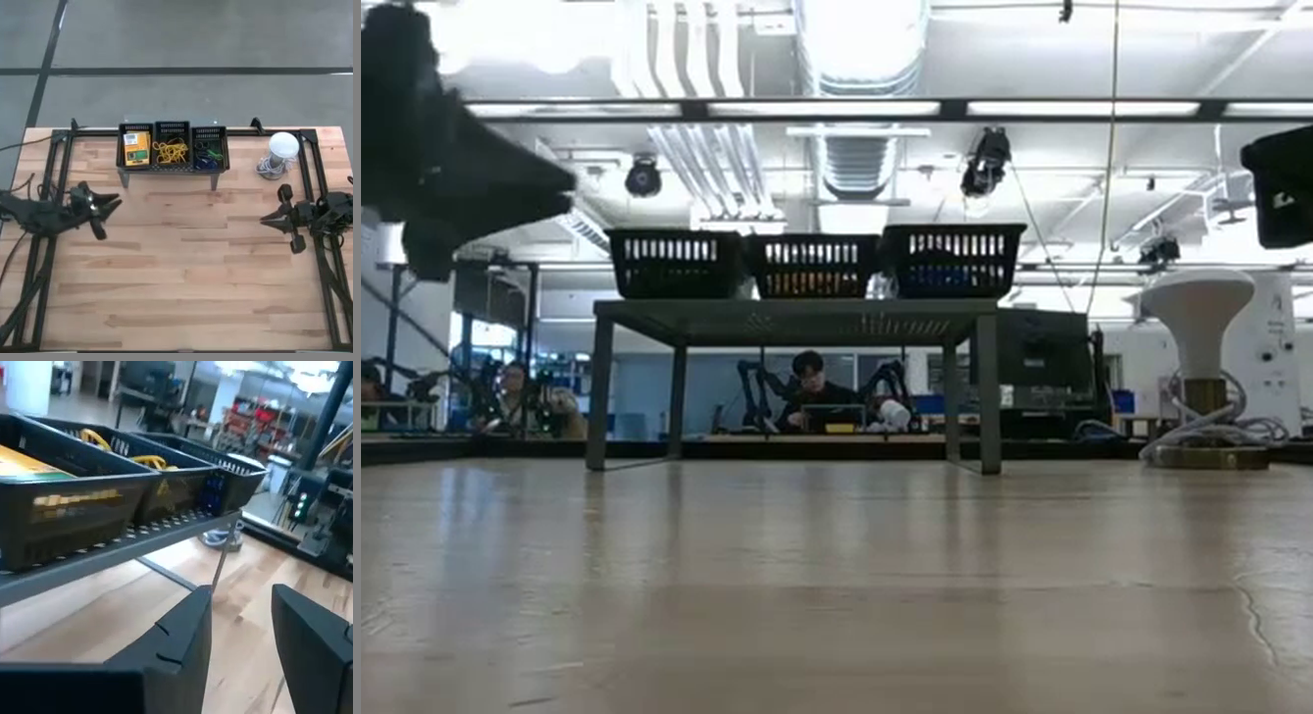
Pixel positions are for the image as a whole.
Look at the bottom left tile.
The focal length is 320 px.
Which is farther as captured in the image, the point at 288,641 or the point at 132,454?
the point at 132,454

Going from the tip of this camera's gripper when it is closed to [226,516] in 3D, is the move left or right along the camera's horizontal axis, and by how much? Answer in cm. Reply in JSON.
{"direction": "right", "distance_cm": 3.7}

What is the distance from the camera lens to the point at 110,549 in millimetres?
232

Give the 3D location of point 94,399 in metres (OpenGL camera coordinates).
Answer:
(-0.967, 1.650, -3.951)

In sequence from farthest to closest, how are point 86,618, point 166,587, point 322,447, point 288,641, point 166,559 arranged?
point 322,447
point 166,559
point 166,587
point 86,618
point 288,641

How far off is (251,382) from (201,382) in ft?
1.83

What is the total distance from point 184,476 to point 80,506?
11.6 centimetres

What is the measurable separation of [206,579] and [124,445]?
9.87 inches

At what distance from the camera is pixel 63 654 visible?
0.32 m

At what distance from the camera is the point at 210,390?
3.46 m

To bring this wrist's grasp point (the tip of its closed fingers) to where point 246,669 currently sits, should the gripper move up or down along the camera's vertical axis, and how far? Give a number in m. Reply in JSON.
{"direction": "down", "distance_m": 0.128}

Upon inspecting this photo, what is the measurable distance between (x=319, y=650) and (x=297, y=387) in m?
3.61

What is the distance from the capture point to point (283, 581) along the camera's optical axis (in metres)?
0.57

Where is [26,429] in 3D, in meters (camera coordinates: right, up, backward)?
(-0.128, 0.094, -0.293)

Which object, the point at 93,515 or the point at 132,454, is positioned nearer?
the point at 93,515

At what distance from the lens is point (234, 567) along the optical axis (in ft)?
1.90

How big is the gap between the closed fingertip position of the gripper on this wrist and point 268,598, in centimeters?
42.5

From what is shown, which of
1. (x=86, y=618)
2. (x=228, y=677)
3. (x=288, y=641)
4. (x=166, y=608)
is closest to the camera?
(x=288, y=641)

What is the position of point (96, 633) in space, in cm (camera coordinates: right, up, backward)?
(-8.4, -10.3, -35.1)

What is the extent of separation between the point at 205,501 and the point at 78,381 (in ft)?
13.77

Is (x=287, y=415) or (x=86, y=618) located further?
(x=287, y=415)

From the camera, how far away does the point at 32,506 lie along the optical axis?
0.17 metres

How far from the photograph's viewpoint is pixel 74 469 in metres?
0.27

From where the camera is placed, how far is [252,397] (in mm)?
3291

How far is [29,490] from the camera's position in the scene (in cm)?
15.8

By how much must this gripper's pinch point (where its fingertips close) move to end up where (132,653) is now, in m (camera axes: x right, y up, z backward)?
(-0.032, -0.002, 0.045)

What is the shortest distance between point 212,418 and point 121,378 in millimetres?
1191
